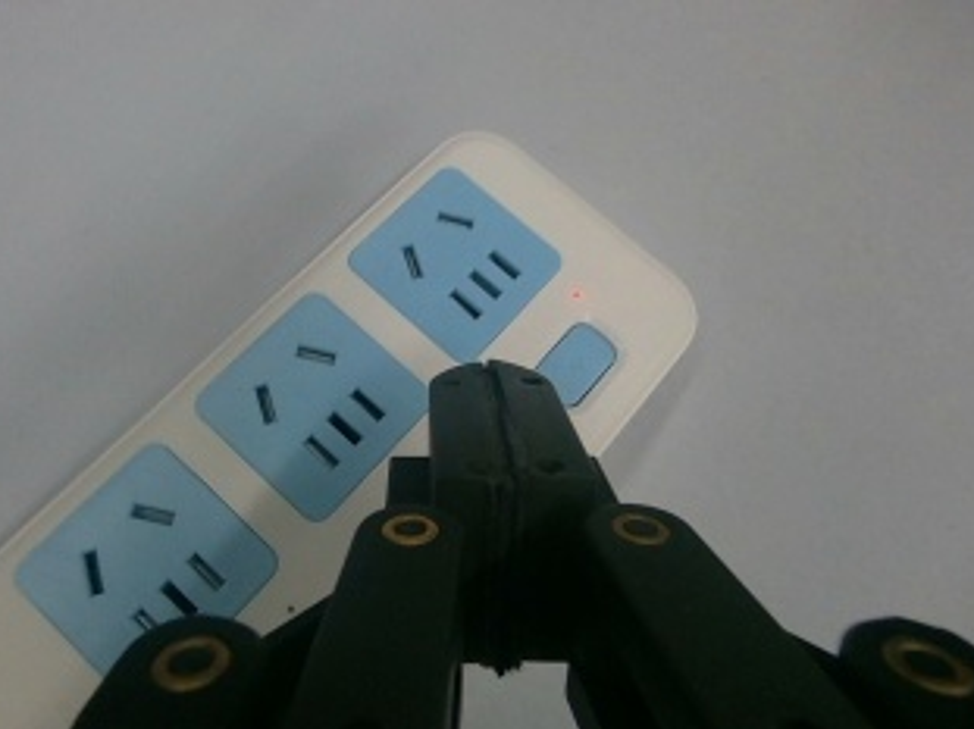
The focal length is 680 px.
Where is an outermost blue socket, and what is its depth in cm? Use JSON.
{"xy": [452, 258], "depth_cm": 14.4}
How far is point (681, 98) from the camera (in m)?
0.198
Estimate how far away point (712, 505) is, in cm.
16.5
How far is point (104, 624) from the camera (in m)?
0.118
